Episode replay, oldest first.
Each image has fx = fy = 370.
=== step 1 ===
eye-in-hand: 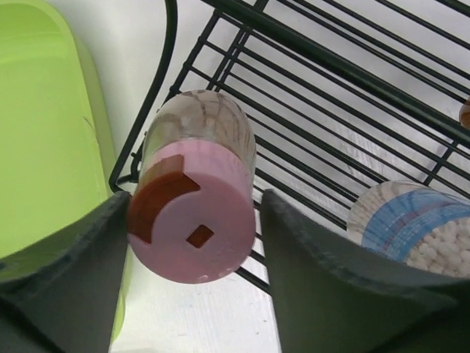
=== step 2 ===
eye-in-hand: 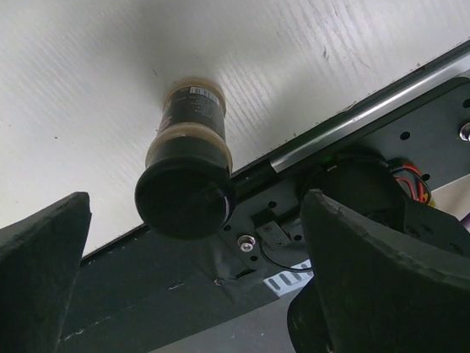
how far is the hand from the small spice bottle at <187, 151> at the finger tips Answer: ~2.0 cm
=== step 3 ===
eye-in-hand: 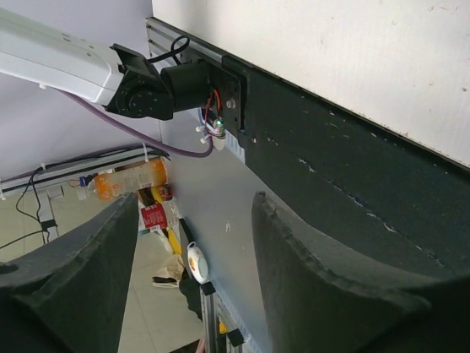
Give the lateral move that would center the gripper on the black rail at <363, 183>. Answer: Right by 13.0 cm
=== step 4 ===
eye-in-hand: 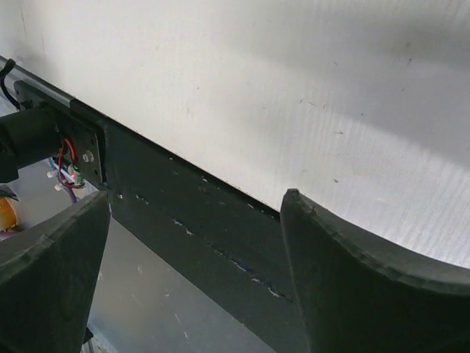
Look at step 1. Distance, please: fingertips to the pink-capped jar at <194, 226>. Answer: ~2.6 cm
